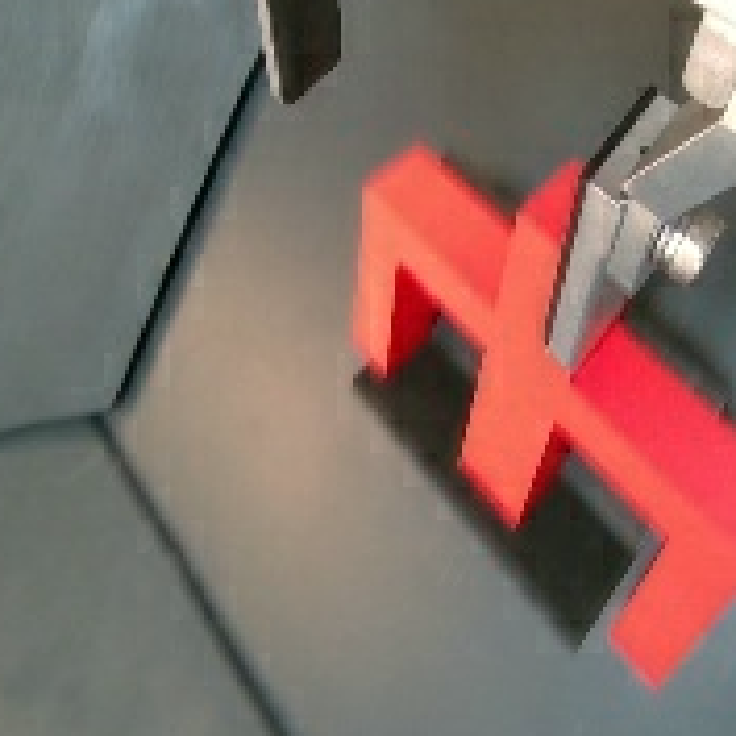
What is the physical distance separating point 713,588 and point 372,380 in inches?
5.62

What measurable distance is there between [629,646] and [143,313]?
0.957 ft

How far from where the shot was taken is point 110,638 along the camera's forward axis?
14.18 inches

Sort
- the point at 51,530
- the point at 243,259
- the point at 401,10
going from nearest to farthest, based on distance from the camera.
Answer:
the point at 401,10
the point at 243,259
the point at 51,530

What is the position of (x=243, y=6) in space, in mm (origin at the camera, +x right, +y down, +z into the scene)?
(-66, -145, 340)

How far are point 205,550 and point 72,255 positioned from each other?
14.8 cm

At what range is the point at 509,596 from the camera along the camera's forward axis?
284mm

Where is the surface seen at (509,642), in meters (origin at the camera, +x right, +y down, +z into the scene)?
(0.061, 0.089, 0.284)

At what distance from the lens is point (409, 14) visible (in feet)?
1.02

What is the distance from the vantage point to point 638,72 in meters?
0.26

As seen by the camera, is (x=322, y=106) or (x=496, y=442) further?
(x=322, y=106)

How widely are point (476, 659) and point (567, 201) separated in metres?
0.17

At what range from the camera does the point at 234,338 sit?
36.7cm

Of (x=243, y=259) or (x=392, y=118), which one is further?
(x=243, y=259)

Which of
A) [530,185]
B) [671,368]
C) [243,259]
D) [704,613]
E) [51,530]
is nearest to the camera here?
[704,613]

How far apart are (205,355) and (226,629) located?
0.12m

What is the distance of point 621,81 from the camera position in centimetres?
26.0

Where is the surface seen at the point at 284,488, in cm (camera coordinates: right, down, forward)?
(-4.3, 4.7, 34.7)

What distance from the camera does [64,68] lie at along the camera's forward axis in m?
0.34

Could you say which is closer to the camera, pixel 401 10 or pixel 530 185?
pixel 530 185

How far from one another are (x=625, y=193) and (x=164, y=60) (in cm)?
30.6

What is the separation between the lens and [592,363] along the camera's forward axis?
0.667 feet

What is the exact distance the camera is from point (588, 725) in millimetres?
266
